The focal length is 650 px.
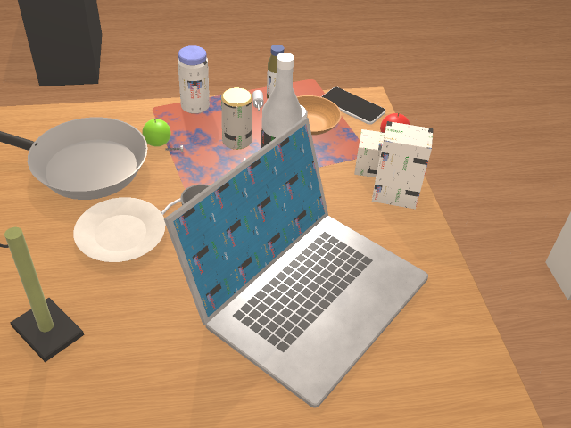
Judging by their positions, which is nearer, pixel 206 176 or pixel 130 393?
pixel 130 393

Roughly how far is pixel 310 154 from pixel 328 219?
148 millimetres

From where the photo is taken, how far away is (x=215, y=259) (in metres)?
1.062

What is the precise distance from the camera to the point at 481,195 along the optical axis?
2705 mm

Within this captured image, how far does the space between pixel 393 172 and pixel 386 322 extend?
0.315 m

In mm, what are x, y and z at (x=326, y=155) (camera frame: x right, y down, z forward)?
(89, -129, 1429)

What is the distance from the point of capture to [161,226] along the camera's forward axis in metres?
1.229

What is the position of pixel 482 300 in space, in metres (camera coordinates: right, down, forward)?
(0.351, 0.155, 1.161)

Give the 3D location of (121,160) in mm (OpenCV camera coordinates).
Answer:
(-349, -115, 1377)

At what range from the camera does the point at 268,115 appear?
1.202 m

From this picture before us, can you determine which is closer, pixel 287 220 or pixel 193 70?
pixel 287 220

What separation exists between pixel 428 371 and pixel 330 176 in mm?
489

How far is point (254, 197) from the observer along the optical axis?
1.103 metres

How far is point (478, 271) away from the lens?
2.405 meters

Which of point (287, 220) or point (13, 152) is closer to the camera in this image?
point (287, 220)

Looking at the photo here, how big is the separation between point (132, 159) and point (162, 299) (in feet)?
1.264

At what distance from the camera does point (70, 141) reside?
1.404m

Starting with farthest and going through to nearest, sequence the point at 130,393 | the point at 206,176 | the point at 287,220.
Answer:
the point at 206,176 > the point at 287,220 > the point at 130,393

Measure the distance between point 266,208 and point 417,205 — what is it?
363 mm

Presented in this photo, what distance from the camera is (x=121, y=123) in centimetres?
140.5

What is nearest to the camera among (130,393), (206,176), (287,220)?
(130,393)

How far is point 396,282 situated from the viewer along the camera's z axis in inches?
45.88

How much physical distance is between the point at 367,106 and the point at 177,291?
2.264 ft
